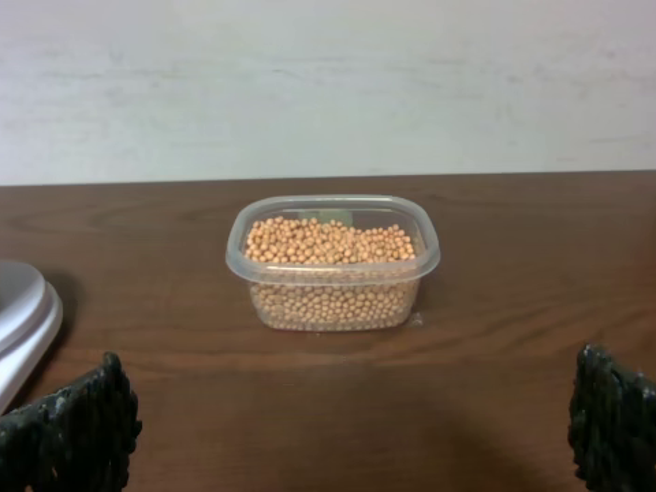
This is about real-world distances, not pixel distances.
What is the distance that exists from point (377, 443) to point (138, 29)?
51.2 centimetres

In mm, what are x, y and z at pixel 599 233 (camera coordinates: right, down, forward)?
(302, -14, 478)

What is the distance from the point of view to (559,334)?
346 mm

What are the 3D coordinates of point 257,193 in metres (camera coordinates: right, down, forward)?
(-0.090, -0.068, 0.579)

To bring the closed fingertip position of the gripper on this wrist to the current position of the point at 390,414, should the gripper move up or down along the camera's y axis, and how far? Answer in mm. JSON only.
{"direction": "down", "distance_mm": 75}

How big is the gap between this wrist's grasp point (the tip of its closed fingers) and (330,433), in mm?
200

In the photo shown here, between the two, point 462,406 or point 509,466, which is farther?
point 462,406

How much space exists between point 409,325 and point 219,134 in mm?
370

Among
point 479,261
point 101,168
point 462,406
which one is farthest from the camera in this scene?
point 101,168

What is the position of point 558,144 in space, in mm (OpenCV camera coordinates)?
(324, -143, 608)

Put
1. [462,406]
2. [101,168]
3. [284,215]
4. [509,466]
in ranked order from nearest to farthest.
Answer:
[509,466]
[462,406]
[284,215]
[101,168]

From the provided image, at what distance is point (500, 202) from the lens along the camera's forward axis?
54.5 centimetres

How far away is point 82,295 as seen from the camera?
40.3 cm

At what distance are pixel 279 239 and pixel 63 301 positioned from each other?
8.18 inches

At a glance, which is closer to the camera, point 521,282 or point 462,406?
point 462,406

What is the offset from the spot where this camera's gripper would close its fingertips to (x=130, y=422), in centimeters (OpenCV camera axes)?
(-4.6, 0.4, 0.3)

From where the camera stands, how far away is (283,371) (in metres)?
0.32

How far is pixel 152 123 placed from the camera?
1.873 ft

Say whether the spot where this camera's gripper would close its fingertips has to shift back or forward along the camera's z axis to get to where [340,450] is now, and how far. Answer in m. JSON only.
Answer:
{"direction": "forward", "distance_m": 0.172}

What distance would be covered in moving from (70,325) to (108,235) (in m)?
0.15

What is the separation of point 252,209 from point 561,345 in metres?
0.27

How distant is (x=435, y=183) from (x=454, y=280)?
0.22 meters

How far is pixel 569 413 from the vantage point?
28.3 cm

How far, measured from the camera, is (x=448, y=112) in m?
0.58

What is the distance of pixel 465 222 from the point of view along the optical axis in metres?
0.51

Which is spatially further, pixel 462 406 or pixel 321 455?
pixel 462 406

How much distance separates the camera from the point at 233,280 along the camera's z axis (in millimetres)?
417
